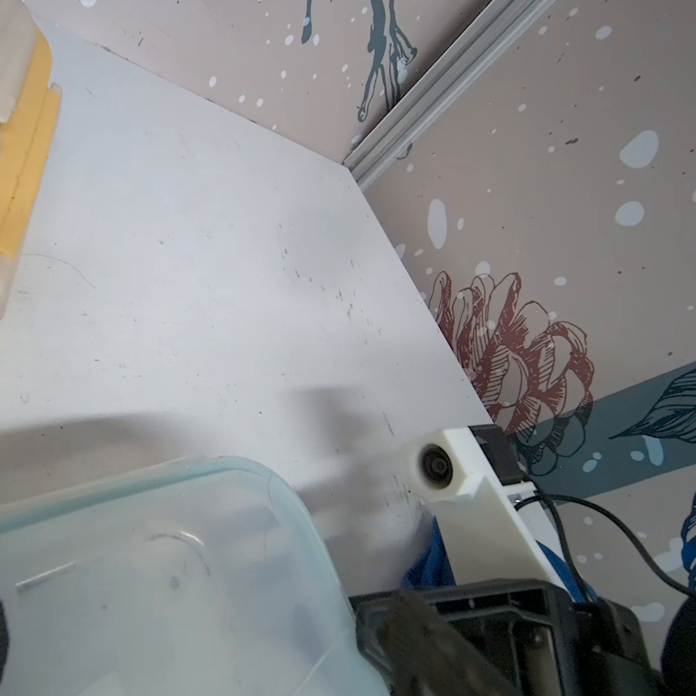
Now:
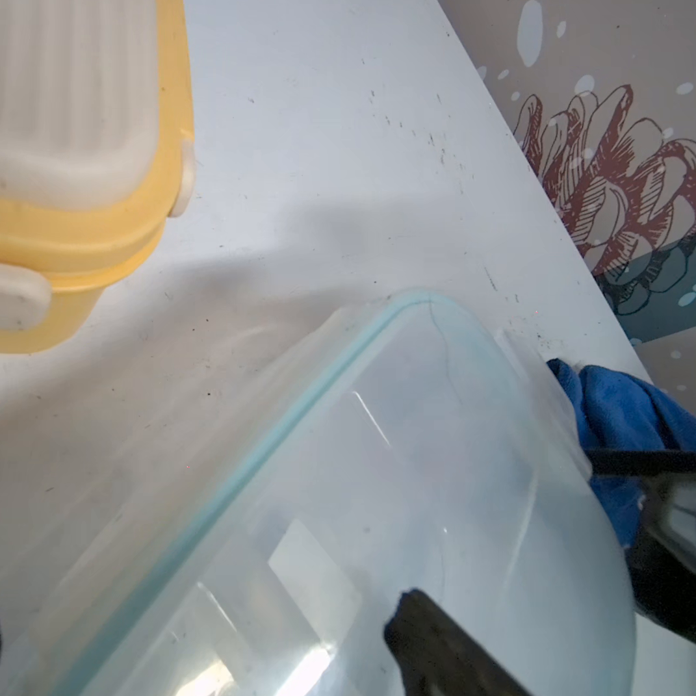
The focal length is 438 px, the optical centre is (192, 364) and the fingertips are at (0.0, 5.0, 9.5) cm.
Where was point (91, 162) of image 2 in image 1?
out of view
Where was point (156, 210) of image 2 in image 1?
out of view
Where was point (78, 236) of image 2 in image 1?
out of view
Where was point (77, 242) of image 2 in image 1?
out of view
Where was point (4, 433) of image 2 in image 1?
out of view
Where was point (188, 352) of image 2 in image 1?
[30, 457]
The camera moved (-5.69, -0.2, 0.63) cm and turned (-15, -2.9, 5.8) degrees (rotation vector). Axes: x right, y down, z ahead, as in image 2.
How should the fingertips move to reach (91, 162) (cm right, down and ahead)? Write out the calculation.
Same point in image 1: out of view, so can't triangulate
Estimated depth ≈ 9.1 cm
Right of the camera ≈ -2.1 cm
Down from the camera ≈ -3.9 cm
From the fingertips = (right, down, depth) - fingertips = (-2.1, -3.9, 9.1) - (0.0, 5.0, 9.5) = (-2.1, -8.9, -0.4) cm
Would the fingertips close on that exact spot? no
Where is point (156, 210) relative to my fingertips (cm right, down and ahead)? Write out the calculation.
Same point in image 1: out of view, so can't triangulate
Estimated depth ≈ 10.7 cm
Right of the camera ≈ -0.9 cm
Down from the camera ≈ -3.5 cm
From the fingertips = (right, down, depth) - fingertips = (-0.9, -3.5, 10.7) - (0.0, 5.0, 9.5) = (-0.9, -8.5, 1.2) cm
Would the fingertips close on that exact spot? no
